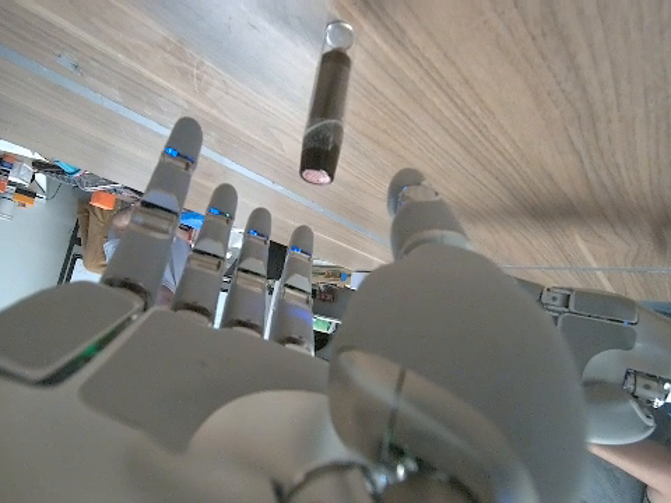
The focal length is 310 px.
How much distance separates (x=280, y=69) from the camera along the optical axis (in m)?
0.197

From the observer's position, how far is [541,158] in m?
0.250

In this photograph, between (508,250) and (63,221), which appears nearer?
(508,250)

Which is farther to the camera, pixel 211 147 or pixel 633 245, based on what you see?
pixel 633 245

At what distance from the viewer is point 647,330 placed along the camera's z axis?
0.292 m

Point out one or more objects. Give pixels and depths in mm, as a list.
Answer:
- lipstick (326, 102): 153 mm

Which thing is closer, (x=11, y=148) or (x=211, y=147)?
(x=211, y=147)

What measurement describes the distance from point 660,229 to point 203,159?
0.462 meters

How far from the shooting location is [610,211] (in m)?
0.311

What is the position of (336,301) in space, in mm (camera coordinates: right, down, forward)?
(-6, 324, 2175)

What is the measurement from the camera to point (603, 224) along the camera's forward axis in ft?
1.114

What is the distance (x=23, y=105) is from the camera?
286 millimetres

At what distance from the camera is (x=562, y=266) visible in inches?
19.34

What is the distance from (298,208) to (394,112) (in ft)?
0.803

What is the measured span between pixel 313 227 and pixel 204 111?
0.288 metres

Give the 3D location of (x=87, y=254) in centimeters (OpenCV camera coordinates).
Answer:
(-122.1, 1.6, 139.4)

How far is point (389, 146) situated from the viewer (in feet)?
0.860

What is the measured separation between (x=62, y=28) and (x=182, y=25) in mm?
90
